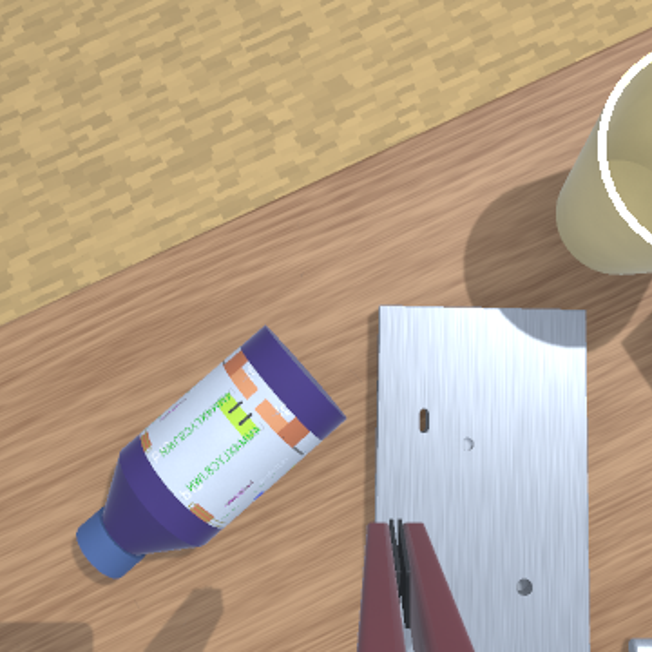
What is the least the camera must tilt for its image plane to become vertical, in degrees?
84

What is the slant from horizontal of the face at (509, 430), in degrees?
0

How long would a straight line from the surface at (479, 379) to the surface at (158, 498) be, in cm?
15.7

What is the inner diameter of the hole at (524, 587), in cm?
0.8

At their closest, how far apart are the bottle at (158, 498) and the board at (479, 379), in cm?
1.7

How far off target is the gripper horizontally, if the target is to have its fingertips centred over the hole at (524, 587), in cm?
9.3

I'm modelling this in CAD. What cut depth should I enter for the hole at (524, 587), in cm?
0.8

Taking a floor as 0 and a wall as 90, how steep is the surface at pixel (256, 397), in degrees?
8

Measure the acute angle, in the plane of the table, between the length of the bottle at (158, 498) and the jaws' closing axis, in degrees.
41

